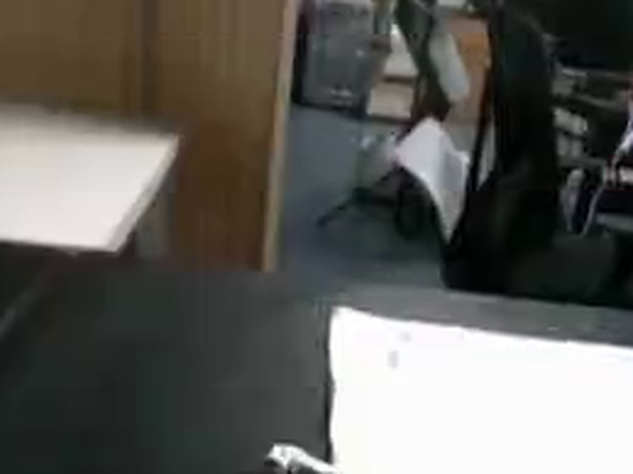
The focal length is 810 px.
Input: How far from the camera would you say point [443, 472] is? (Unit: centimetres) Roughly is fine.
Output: Roughly 37 cm from the viewpoint.
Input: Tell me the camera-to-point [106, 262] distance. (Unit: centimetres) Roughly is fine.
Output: Roughly 57 cm.
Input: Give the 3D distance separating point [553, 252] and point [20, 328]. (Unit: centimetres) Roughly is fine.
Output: That's roughly 135 cm.
